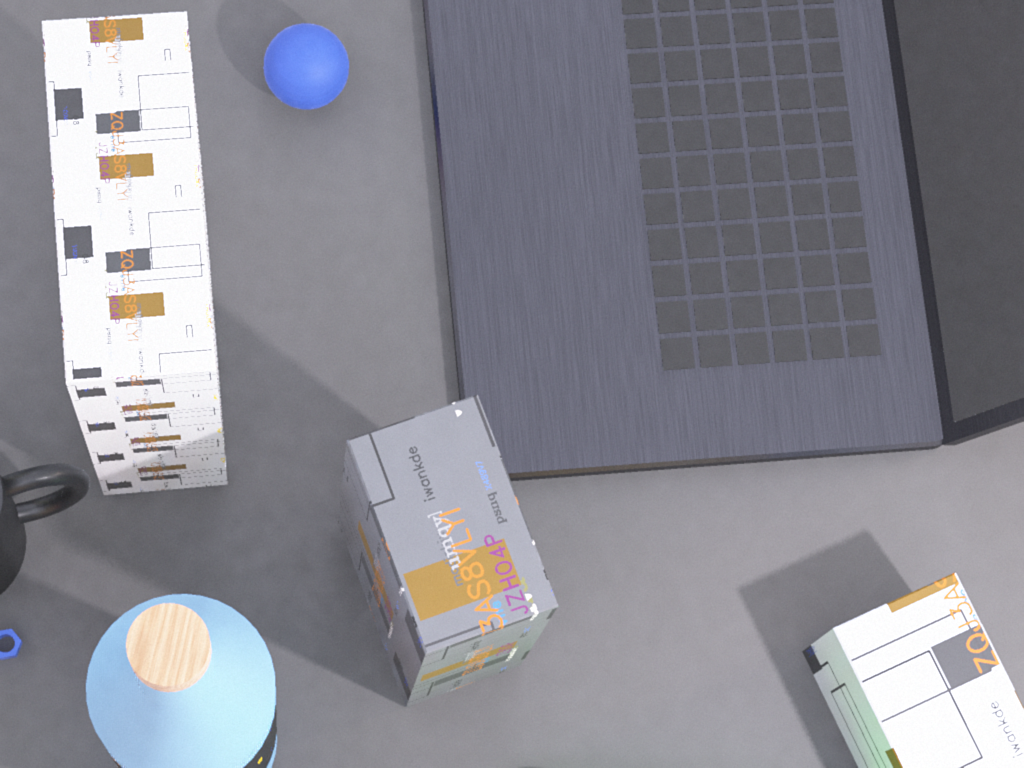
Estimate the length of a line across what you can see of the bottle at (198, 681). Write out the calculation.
True size ≈ 7.4 cm
Endpoints: (87, 681), (274, 681)
Size in the image = 274 - 87 = 187 px
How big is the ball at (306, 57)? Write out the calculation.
True size ≈ 4.1 cm
Endpoints: (306, 24), (306, 108)
Size in the image = 108 - 24 = 84 px
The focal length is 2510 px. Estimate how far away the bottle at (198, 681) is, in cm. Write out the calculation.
Distance = focal length * true size / size in the image = 2510 * 7.4 / 187 = 99.3 cm
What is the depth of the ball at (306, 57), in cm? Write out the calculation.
Distance = focal length * true size / size in the image = 2510 * 4.1 / 84 = 122.5 cm
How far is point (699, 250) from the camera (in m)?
1.26
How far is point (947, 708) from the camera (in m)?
1.15
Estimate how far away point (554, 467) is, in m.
1.23
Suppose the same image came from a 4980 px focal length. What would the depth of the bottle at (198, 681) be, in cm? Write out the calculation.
Distance = focal length * true size / size in the image = 4980 * 7.4 / 187 = 197.1 cm
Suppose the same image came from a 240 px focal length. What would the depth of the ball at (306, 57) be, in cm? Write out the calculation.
Distance = focal length * true size / size in the image = 240 * 4.1 / 84 = 11.7 cm
